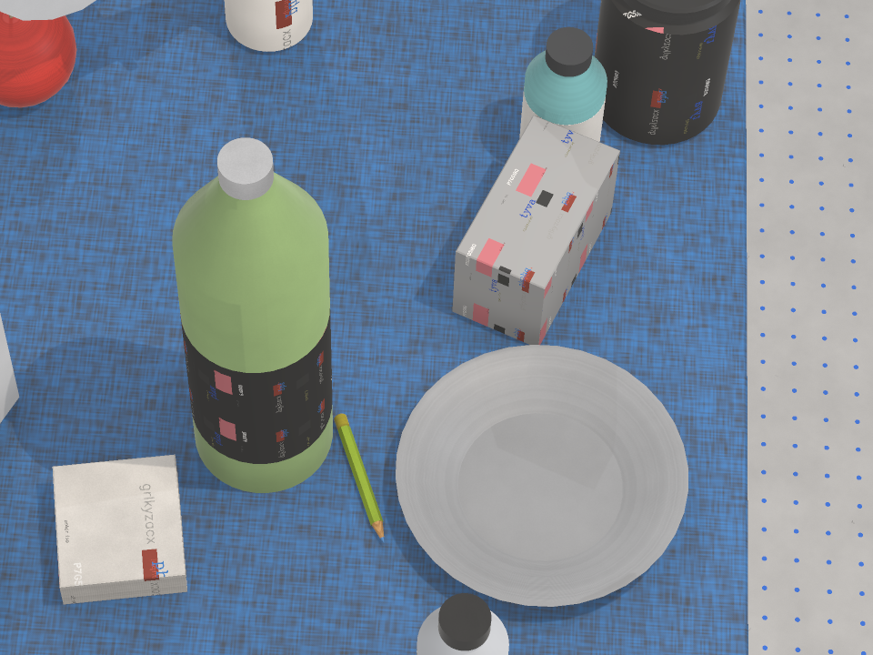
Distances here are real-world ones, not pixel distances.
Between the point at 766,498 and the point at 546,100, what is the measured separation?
2.898 feet

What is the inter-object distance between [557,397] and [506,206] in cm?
12.6

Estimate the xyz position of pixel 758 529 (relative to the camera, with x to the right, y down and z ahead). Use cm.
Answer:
(29.9, 18.8, 254.7)

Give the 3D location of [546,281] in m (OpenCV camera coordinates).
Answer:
(0.069, -0.029, 1.718)

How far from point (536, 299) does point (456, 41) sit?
0.835ft

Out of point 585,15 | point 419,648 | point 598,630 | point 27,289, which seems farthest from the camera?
point 585,15

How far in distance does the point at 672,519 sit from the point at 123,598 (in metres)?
0.342

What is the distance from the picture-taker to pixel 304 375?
1.615 meters

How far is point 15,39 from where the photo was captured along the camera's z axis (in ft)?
5.936

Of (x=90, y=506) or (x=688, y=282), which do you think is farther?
(x=688, y=282)

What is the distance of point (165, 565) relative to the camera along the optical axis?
1.669 meters

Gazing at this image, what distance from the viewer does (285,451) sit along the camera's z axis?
1682mm

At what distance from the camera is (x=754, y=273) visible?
2.686 m

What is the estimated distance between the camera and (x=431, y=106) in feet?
6.151

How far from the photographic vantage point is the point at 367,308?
5.884ft

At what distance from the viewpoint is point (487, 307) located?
1.767 m

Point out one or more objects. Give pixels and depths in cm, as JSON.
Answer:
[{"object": "plate", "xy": [542, 475], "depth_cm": 173.1}, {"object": "box", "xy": [119, 529], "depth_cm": 168.0}]

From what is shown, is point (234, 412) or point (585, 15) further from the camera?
point (585, 15)
